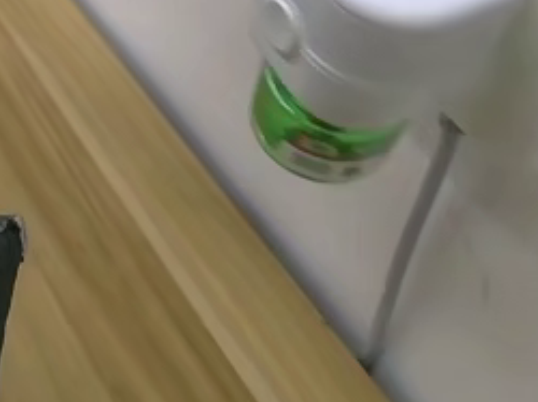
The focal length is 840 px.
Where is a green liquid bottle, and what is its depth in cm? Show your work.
Location: (321, 151)
Edges: (252, 108), (379, 161)
Span in the image = sqrt((379 - 252)**2 + (161 - 108)**2) = 138 px
True span ~ 3.6 cm
Depth = focal length * true span / span in the image = 840 * 3.6 / 138 = 21.9 cm
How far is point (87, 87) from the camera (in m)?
0.52
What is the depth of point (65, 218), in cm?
44.0
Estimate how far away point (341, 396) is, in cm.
37.0
